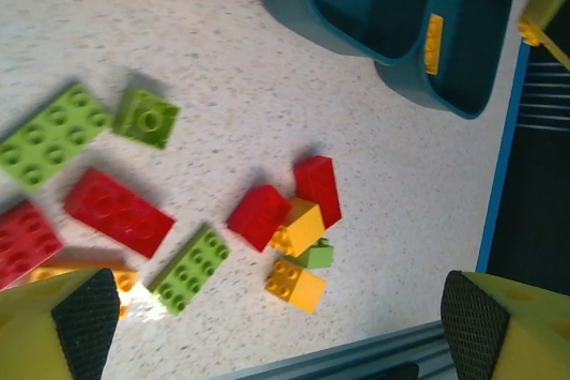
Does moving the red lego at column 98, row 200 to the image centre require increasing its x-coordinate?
yes
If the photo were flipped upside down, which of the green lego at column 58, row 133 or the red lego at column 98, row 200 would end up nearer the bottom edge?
the green lego
